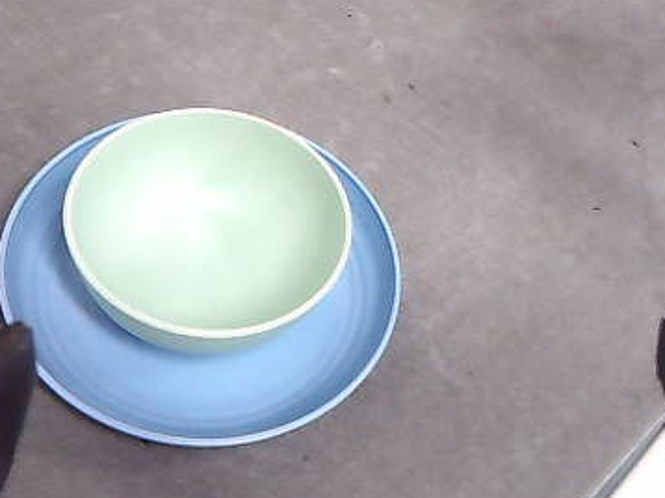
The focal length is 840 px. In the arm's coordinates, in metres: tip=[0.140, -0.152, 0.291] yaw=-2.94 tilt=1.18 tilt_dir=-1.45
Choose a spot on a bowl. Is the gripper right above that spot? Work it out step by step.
Bowl: pixel (208, 222)
Spot straight below the gripper: below the image
Error right in the image ~ -0.031 m
Error up in the image ~ 0.244 m
Image right, in the arm's axes = (cos(yaw), sin(yaw)) = (cos(-2.94), sin(-2.94)) = (-0.980, -0.200)
Image up, in the arm's axes = (-sin(yaw), cos(yaw)) = (0.200, -0.980)
Move = error right * image right + error up * image up = -0.031 * (-0.980, -0.200) + 0.244 * (0.200, -0.980) = (0.079, -0.233) m
New position = tip + move = (0.140, -0.152) + (0.079, -0.233) = (0.219, -0.385) m
Length of the move = sqrt(0.079**2 + (-0.233)**2) = 0.246 m
Lined up (within 0.02 m)? 0.246 >= 0.02, so no
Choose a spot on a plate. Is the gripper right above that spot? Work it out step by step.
Plate: pixel (320, 370)
Spot straight below the gripper: below the image
Error right in the image ~ 0.034 m
Error up in the image ~ 0.157 m
Image right, in the arm's axes = (cos(yaw), sin(yaw)) = (cos(-2.94), sin(-2.94)) = (-0.980, -0.200)
Image up, in the arm's axes = (-sin(yaw), cos(yaw)) = (0.200, -0.980)
Move = error right * image right + error up * image up = 0.034 * (-0.980, -0.200) + 0.157 * (0.200, -0.980) = (-0.002, -0.161) m
New position = tip + move = (0.140, -0.152) + (-0.002, -0.161) = (0.138, -0.313) m
Length of the move = sqrt((-0.002)**2 + (-0.161)**2) = 0.161 m
Lined up (within 0.02 m)? 0.161 >= 0.02, so no
